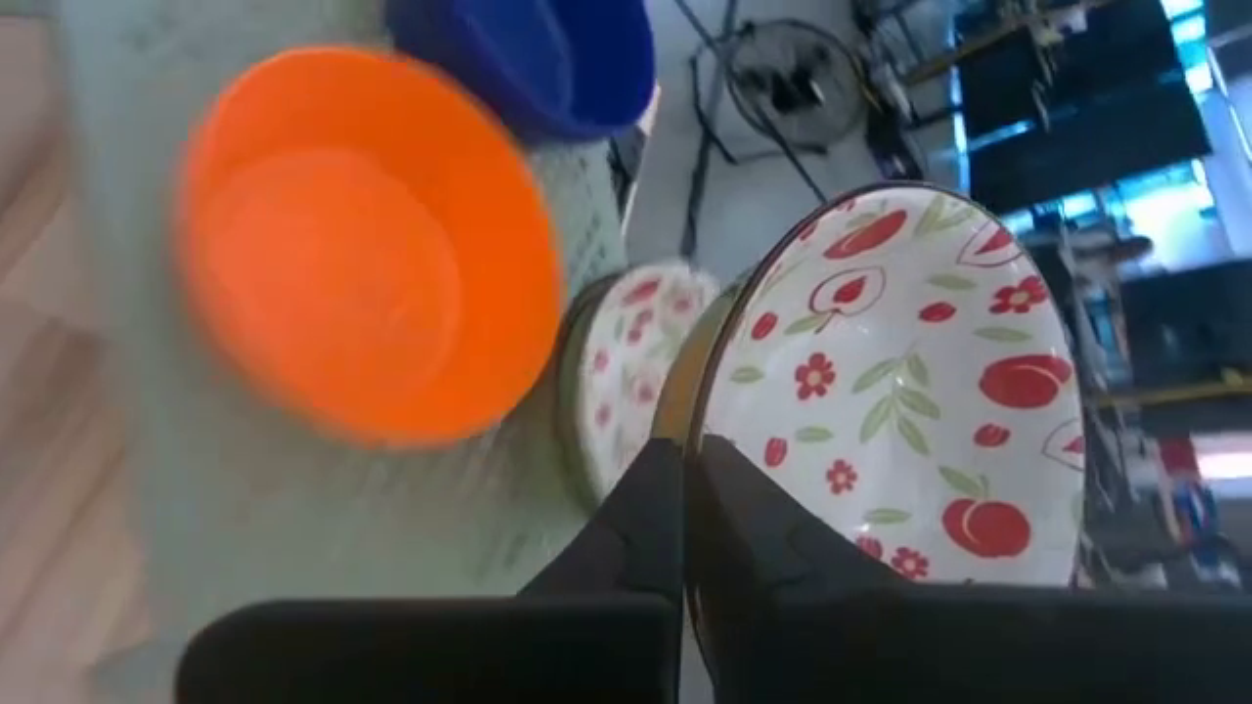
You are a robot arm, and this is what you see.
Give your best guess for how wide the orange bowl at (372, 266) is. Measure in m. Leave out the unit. 0.109
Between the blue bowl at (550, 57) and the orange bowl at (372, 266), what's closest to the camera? orange bowl
